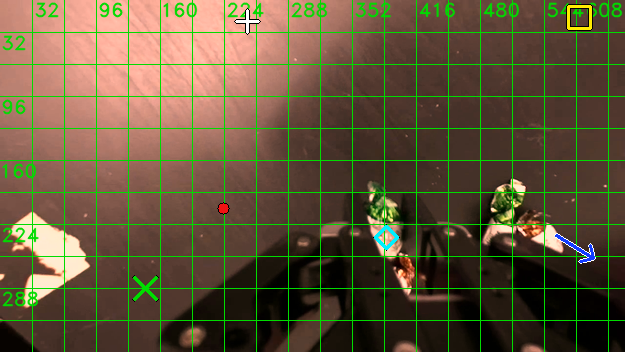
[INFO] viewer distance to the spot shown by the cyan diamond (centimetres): 16.4
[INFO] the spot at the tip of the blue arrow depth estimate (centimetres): 21.7
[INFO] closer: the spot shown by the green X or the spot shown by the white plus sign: spot shown by the white plus sign
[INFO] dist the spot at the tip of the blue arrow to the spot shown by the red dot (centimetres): 22.6
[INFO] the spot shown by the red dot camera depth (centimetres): 21.8
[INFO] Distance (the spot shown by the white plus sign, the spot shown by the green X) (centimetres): 18.3
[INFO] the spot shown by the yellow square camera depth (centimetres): 17.4
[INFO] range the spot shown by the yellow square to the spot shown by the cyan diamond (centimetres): 14.3
